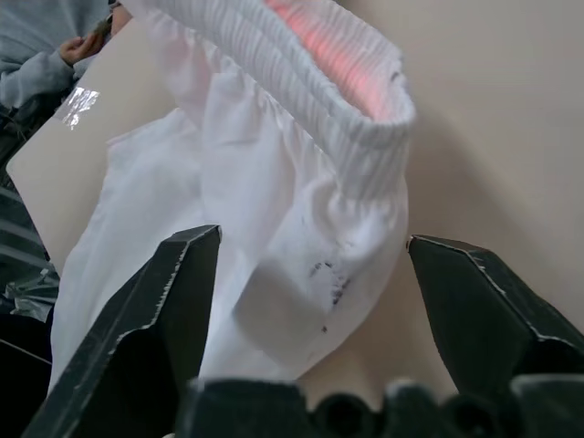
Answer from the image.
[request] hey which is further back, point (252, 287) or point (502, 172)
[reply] Point (502, 172)
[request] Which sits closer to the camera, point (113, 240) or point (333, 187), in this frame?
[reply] Point (333, 187)
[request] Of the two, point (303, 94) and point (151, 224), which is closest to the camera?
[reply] Point (303, 94)
